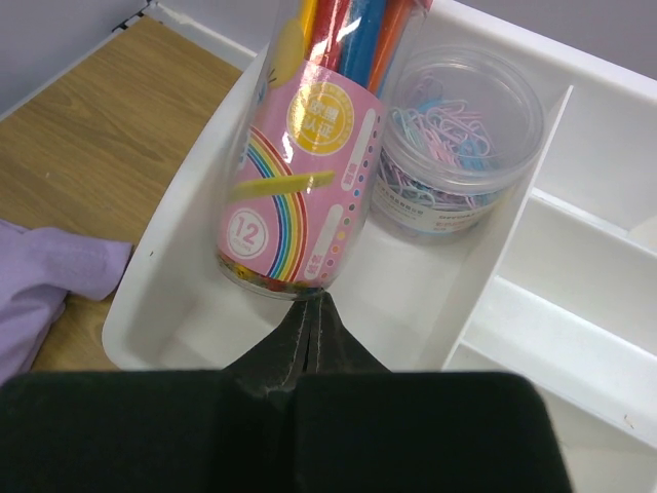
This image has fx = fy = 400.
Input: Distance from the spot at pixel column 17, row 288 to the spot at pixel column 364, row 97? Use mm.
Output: 332 millimeters.
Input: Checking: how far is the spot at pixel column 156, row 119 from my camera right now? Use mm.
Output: 446 millimeters.
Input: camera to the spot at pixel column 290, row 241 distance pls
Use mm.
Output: 118 millimeters.
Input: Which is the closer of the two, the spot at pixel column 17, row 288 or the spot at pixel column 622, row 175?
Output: The spot at pixel column 622, row 175.
